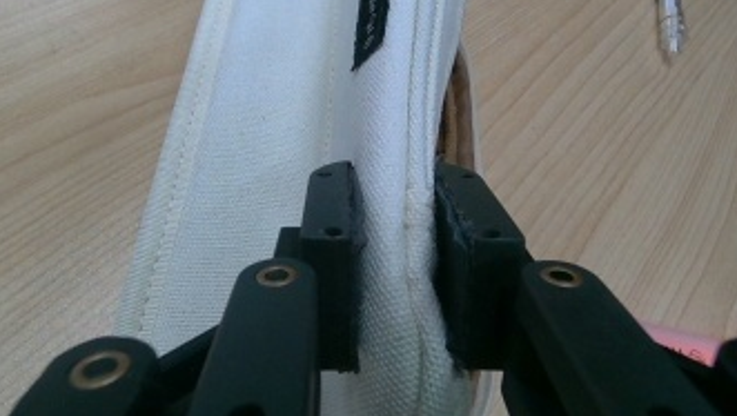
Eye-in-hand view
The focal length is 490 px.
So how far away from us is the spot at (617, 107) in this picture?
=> 24.9cm
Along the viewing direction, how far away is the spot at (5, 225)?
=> 15.3cm
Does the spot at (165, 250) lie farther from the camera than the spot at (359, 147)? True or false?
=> true
